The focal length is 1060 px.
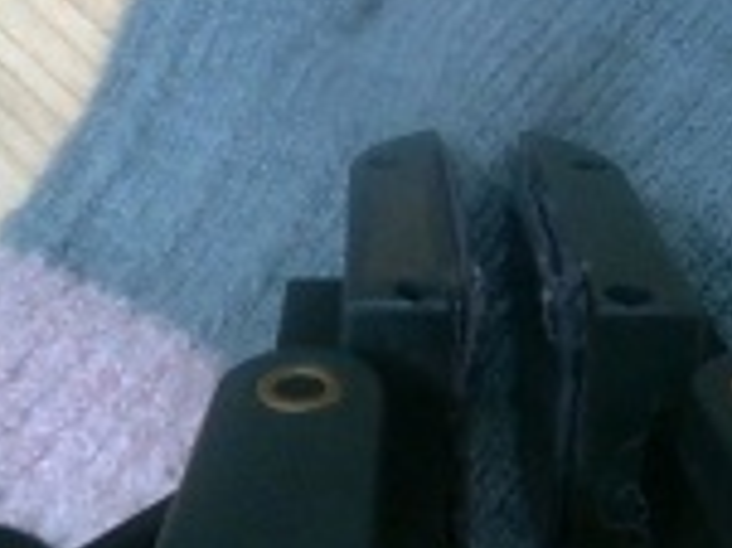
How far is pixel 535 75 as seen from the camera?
4.12 inches

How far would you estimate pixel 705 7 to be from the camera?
104mm

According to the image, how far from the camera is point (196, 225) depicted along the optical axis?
10.5cm

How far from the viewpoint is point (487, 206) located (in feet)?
0.326

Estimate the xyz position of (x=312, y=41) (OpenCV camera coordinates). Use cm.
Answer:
(-0.6, -2.5, 11.3)

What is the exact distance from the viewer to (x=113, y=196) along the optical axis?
11.2 cm

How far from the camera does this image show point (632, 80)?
0.103 metres

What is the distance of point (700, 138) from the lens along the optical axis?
0.330 ft

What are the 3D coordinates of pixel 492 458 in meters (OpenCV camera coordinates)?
(0.010, 0.015, 0.089)

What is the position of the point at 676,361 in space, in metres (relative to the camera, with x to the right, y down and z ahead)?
(0.020, 0.006, 0.069)

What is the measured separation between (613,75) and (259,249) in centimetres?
3.9

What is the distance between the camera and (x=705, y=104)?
0.332 ft

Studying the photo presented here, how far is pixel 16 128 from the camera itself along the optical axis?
0.161 metres
